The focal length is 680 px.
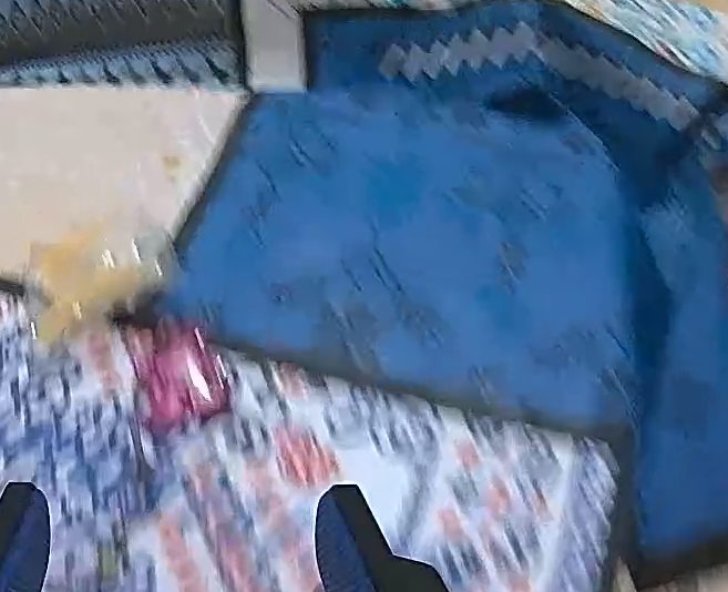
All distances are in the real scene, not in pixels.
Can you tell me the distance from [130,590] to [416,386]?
0.267ft

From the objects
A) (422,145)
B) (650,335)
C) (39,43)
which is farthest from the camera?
(39,43)

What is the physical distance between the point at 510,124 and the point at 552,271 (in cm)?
6.2

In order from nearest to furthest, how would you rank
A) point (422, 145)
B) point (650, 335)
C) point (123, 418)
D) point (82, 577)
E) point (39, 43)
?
point (82, 577) → point (123, 418) → point (650, 335) → point (422, 145) → point (39, 43)

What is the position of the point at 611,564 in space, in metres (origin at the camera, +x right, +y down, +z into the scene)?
(0.059, 0.057, 0.139)

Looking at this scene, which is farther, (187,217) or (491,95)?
(491,95)

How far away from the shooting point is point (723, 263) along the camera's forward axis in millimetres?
174

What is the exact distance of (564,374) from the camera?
0.553 ft

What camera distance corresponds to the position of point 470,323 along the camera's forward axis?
0.177 m

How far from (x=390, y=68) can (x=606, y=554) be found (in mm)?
208

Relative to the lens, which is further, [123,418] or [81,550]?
[123,418]

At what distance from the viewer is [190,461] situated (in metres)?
0.152

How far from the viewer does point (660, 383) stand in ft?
0.557

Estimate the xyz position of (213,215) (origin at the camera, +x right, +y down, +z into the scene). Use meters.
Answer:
(-0.044, -0.024, 0.198)

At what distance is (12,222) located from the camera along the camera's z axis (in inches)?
7.77

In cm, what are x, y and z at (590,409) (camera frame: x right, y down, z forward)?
(5.7, 2.7, 16.2)

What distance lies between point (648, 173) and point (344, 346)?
0.160 m

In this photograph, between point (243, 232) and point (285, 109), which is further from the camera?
point (285, 109)

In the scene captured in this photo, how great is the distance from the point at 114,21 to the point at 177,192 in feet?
0.515

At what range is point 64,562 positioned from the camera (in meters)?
0.135

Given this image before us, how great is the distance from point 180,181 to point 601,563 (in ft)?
0.528

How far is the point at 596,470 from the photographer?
6.01 inches

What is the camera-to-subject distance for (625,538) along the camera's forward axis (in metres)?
0.143
